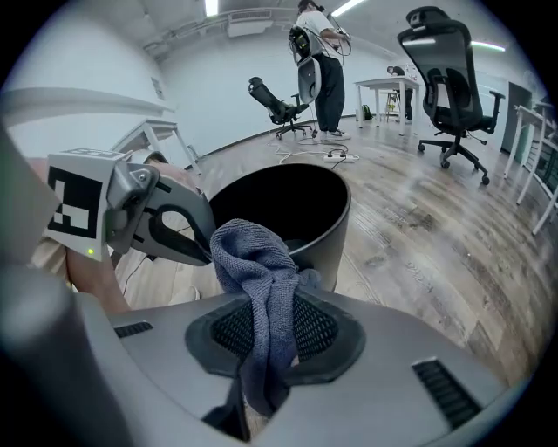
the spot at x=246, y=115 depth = 276 cm
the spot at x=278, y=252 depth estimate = 10 cm
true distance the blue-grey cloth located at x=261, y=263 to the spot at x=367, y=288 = 31 cm
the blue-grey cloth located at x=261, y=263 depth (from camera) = 10 cm
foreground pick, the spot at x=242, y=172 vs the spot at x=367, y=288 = the spot at x=367, y=288
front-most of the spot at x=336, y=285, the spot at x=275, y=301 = the spot at x=275, y=301
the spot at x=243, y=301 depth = 8 cm
